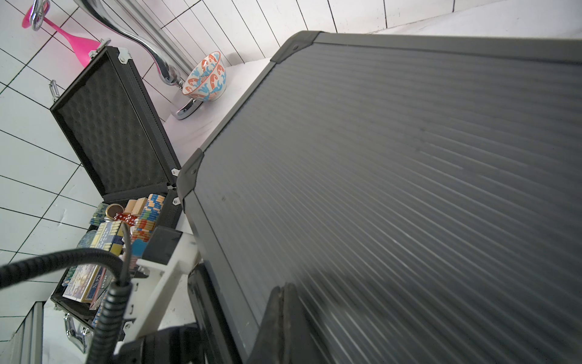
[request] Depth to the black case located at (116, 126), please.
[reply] 0.38 m
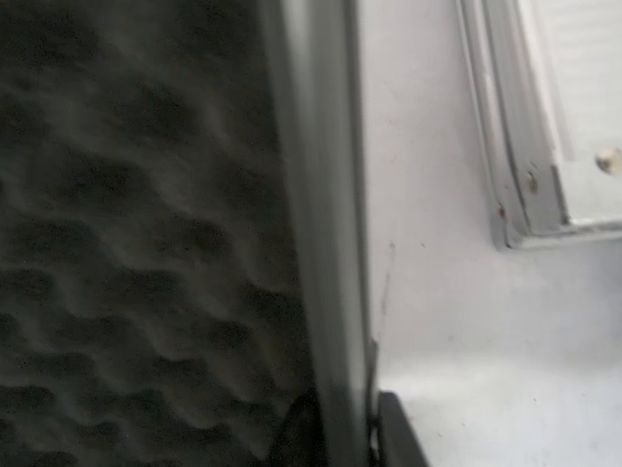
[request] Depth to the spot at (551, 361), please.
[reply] 0.15 m
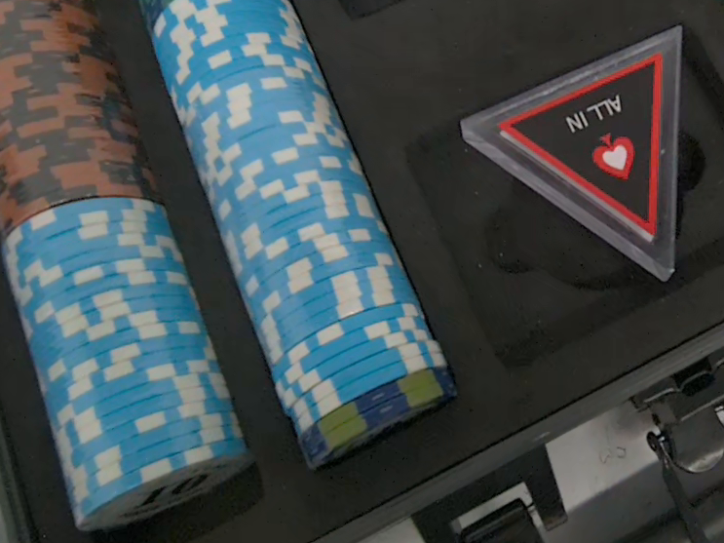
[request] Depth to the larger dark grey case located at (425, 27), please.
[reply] 0.19 m
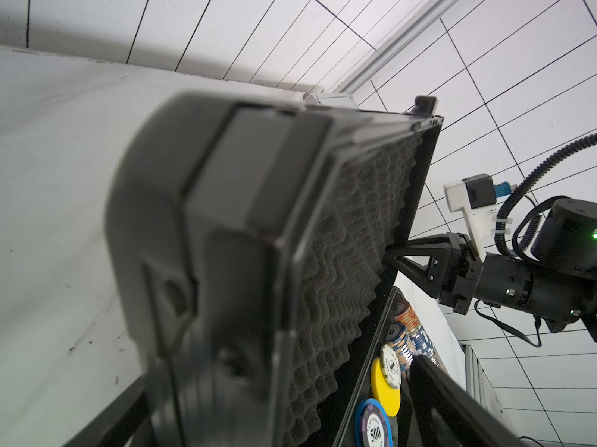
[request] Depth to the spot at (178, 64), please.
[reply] 0.30 m
